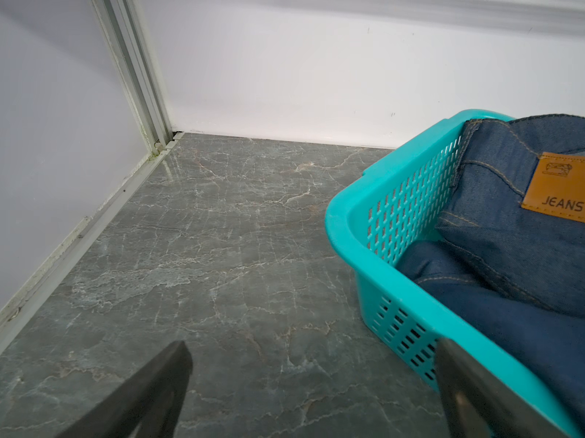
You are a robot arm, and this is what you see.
Q1. Say the depth of the point at (221, 344).
[A] 0.356 metres
[B] 0.193 metres
[C] 0.659 metres
A1. [B] 0.193 metres

Q2. between the point at (44, 354) and the point at (215, 132) which is further from camera
[A] the point at (215, 132)
[B] the point at (44, 354)
A2. [A] the point at (215, 132)

Q3. Looking at this photo, what's the depth of the point at (187, 285)?
[A] 0.228 metres
[B] 0.116 metres
[C] 0.060 metres
[D] 0.030 metres
A3. [A] 0.228 metres

